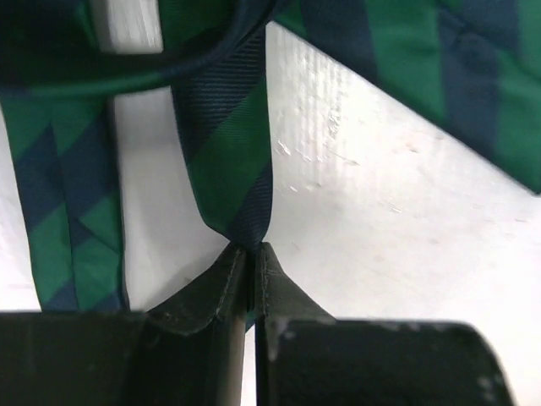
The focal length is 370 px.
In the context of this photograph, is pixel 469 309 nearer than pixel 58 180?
No

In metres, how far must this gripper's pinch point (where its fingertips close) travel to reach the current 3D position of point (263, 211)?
0.02

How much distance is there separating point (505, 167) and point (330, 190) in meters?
0.07

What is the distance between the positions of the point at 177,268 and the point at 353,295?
0.282 feet

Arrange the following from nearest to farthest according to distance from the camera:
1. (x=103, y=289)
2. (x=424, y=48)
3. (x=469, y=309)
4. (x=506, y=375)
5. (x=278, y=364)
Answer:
(x=278, y=364)
(x=424, y=48)
(x=103, y=289)
(x=469, y=309)
(x=506, y=375)

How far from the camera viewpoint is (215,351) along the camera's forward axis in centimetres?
6.3

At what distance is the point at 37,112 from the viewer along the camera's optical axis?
0.12 m

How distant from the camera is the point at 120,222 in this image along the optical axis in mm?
142

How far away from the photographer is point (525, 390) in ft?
0.78

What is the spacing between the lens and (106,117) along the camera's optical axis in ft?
0.41

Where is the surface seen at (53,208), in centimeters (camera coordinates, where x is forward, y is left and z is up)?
(13.3, 8.0, -0.2)

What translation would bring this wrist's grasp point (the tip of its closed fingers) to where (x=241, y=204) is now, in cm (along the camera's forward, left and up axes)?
(-0.9, 0.4, 1.8)

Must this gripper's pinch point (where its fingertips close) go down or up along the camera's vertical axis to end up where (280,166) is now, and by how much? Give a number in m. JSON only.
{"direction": "up", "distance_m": 0.033}

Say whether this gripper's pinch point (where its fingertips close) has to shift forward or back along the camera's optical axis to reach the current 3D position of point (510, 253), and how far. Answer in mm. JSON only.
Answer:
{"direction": "forward", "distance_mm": 34}

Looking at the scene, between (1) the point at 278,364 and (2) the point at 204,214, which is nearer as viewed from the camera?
(1) the point at 278,364

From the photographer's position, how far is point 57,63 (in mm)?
112

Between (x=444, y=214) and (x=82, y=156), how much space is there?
152 millimetres

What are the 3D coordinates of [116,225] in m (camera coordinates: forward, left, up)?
(0.141, 0.060, -0.009)

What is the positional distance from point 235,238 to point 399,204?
73mm

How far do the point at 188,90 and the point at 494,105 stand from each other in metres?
0.12

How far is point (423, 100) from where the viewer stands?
5.42 inches

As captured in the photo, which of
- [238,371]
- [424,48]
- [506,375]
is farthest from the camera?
[506,375]

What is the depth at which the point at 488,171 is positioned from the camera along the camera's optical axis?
0.526 ft

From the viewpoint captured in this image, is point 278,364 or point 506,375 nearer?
point 278,364

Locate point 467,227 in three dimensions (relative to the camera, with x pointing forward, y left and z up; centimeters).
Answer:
(17.2, -9.3, -1.2)

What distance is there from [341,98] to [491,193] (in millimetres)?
86

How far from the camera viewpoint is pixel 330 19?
12.1 centimetres
